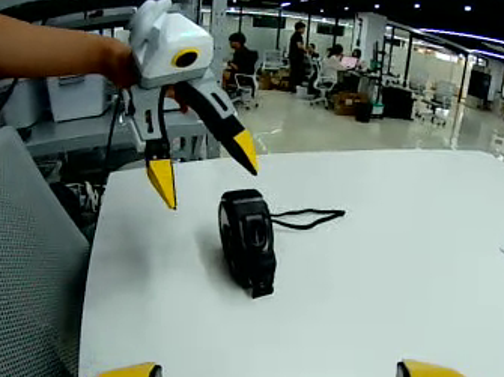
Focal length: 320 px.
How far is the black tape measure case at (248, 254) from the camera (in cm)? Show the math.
True size: about 10.9 cm
Edges: (240, 191), (255, 297)
Size in the image = sqrt((255 - 240)^2 + (297 - 191)^2) = 107 px
Distance from the camera = focal length * true size / size in the image = 320 * 10.9 / 107 = 32.6 cm
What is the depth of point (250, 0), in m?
5.116
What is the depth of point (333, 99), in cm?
473.1
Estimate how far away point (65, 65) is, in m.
0.271
